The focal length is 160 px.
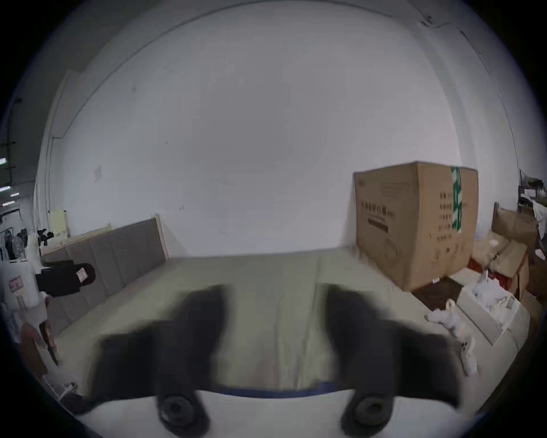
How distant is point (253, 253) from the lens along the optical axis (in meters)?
1.121

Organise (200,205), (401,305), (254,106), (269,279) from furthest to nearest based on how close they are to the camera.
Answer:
(200,205) > (254,106) > (269,279) > (401,305)

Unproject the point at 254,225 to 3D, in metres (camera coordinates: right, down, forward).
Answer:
(-0.130, 0.041, 1.085)

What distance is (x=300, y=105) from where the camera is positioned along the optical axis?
90.6 centimetres

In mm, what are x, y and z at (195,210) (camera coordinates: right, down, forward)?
(-573, -62, 1102)

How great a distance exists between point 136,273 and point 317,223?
128.6cm

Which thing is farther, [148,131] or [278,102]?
[148,131]

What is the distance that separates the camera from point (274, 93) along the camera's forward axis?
2.953 ft

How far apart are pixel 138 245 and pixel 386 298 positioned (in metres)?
1.430

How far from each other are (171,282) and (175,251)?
1.632ft

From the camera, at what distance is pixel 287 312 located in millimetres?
511

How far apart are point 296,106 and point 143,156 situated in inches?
51.88

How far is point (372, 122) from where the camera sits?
873 millimetres

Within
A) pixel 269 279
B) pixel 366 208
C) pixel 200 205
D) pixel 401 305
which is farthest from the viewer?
pixel 200 205

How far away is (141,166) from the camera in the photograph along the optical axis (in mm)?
1072

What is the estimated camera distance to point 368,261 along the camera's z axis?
2.543 feet

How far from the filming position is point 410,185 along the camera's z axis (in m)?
0.440

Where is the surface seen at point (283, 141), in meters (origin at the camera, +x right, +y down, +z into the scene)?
(0.067, -0.502, 0.968)

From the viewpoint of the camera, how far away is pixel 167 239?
3.832 ft

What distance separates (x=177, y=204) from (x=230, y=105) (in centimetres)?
83.3

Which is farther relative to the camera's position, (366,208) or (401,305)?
(366,208)

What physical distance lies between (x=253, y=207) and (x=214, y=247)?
433 mm
